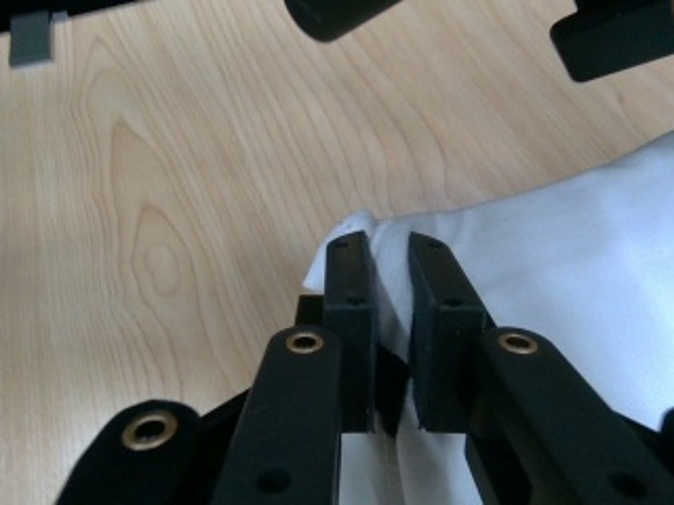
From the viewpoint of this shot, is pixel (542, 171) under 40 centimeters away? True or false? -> True.
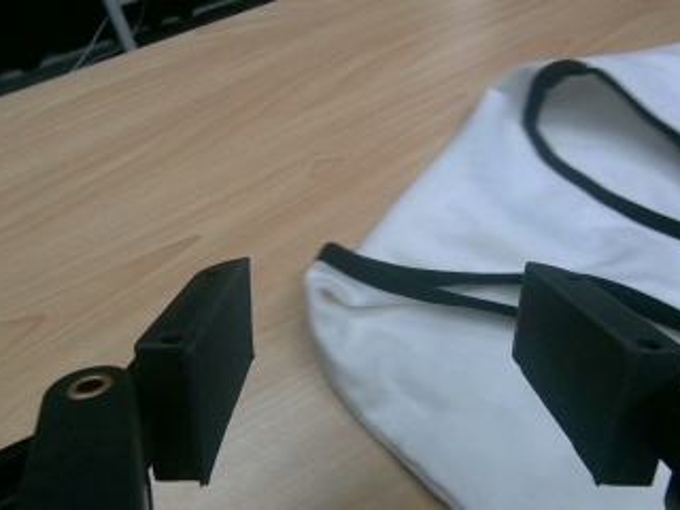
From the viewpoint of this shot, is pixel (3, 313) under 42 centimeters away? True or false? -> True.
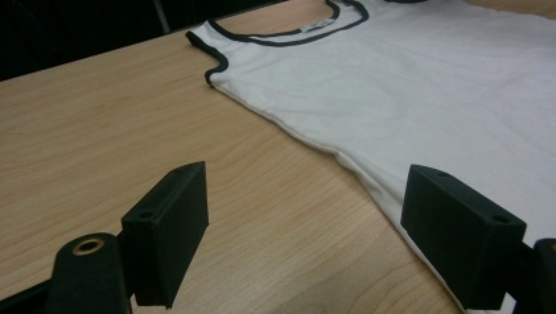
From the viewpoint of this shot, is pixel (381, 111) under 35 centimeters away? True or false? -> True.
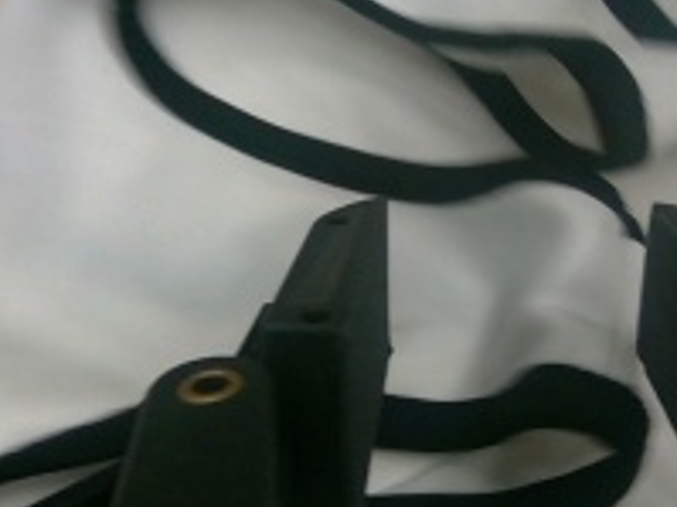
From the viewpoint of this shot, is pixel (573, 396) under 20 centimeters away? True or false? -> True.
